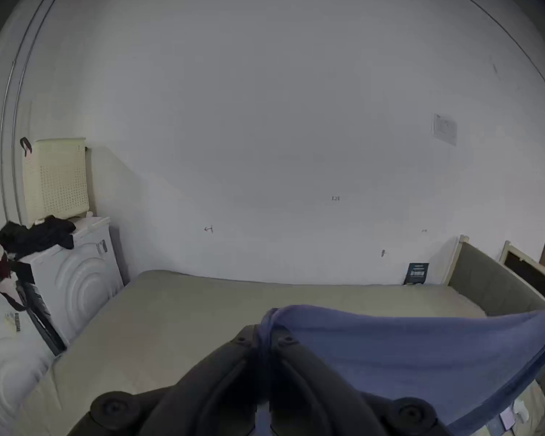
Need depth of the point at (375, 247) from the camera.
1059 millimetres from the camera.
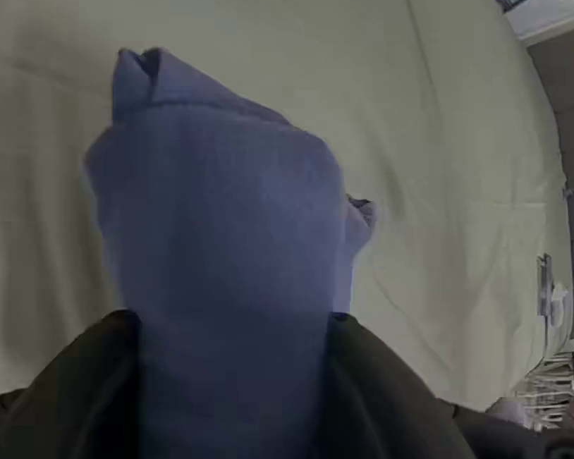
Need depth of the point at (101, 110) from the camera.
163 millimetres from the camera.
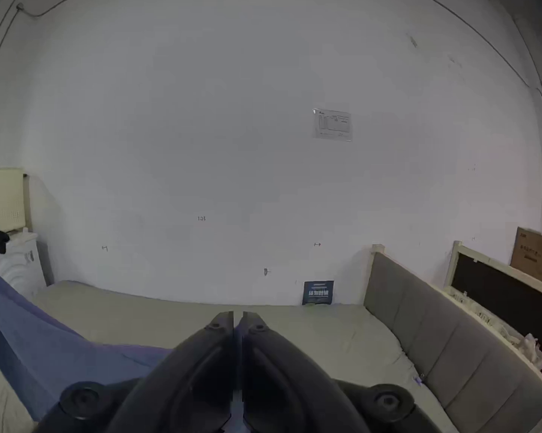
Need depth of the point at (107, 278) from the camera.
1029 millimetres from the camera.
